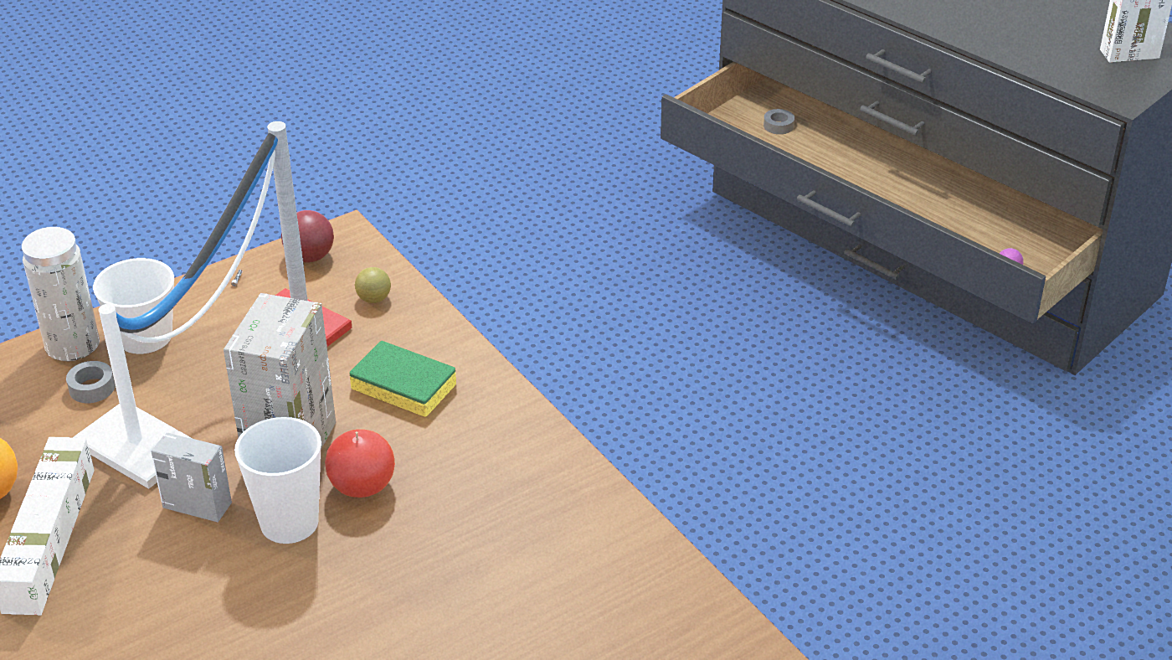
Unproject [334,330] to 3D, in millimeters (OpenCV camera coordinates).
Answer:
(-291, 0, 2080)

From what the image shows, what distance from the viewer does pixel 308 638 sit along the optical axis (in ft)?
5.71

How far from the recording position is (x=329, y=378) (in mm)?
1934

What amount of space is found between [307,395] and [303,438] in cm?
6.4

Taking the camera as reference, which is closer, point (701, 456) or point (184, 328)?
point (184, 328)

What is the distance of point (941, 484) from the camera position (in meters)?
2.85

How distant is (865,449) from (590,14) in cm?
147.8

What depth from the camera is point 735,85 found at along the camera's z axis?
10.908 feet

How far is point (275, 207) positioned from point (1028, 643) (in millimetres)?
1640

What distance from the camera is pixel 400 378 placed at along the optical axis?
199.8 cm

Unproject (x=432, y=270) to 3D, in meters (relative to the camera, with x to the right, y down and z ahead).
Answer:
(-0.280, -0.108, 3.278)

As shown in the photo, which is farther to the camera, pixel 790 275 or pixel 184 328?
pixel 790 275

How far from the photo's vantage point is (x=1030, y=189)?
2.91 m

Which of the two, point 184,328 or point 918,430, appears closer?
point 184,328

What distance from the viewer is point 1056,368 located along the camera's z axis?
10.053ft

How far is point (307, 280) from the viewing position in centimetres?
217.8

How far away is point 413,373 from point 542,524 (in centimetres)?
25.7

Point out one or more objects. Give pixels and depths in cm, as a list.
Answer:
- cup (287,492): 178.1 cm
